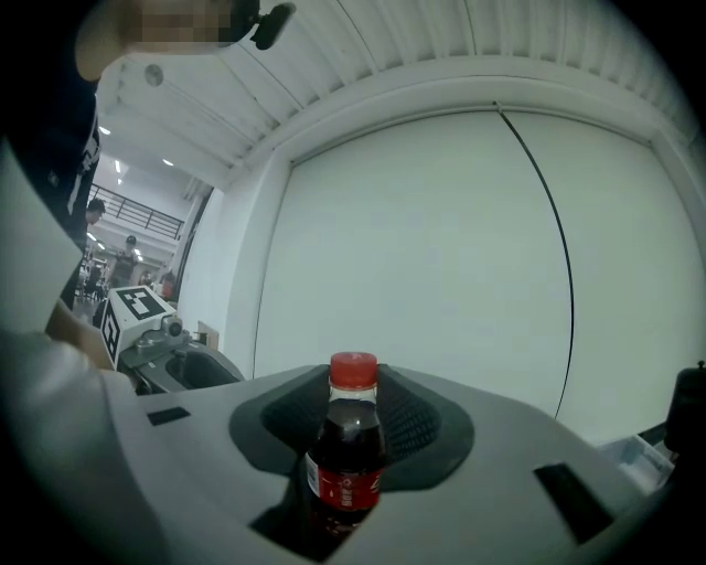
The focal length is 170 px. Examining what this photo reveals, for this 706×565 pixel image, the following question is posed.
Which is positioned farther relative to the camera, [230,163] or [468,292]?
[230,163]

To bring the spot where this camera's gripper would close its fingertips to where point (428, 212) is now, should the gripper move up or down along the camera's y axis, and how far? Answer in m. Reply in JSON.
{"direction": "up", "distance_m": 0.372}

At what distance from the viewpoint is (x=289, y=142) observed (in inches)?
46.32

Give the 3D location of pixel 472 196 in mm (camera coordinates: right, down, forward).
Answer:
(527, -383, 605)

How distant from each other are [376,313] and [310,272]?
462mm

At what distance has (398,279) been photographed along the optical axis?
2.275 ft

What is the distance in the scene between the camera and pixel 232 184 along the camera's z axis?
67.82 inches

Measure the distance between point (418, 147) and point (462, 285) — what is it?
0.835 metres

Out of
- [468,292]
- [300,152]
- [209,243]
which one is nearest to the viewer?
[468,292]

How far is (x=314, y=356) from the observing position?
803 mm

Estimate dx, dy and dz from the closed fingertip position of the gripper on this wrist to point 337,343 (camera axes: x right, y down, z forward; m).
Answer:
(-0.077, 0.238, 0.656)

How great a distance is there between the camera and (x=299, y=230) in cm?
107.5

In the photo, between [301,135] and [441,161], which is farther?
[301,135]

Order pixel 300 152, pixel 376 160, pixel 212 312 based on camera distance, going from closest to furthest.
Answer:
pixel 376 160 < pixel 212 312 < pixel 300 152

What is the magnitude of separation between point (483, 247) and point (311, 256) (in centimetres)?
86.5

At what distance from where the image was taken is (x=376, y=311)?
70.9cm

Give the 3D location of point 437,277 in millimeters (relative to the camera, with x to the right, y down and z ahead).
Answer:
(329, -20, 623)

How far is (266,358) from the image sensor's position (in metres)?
0.978

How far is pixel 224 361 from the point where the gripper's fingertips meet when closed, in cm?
18.4

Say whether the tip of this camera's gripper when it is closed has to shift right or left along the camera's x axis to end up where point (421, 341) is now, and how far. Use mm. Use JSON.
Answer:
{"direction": "right", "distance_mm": 267}

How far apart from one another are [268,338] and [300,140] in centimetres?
161.4

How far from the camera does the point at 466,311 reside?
0.547 m

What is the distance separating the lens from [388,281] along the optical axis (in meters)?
0.712

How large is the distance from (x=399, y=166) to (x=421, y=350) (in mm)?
950

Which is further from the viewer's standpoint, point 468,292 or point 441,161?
point 441,161

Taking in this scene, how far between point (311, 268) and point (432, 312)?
2.212ft

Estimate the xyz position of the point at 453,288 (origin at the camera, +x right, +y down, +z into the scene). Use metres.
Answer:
(0.381, 0.023, 0.585)
